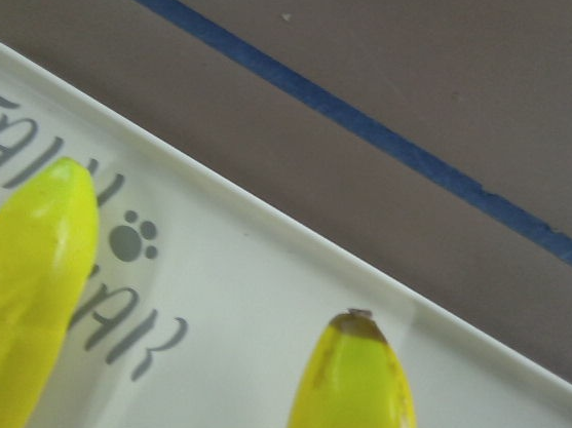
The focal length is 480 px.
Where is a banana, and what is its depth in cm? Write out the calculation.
Position in the image: (352, 406)
Endpoints: (300, 382), (407, 382)
Apparent size = 407 - 300 = 107 px
Actual size ≈ 3.2 cm
Depth = focal length · actual size / apparent size = 480 · 3.2 / 107 = 14.4 cm
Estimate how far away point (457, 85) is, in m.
0.203
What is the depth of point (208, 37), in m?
0.201
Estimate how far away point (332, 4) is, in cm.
20.5
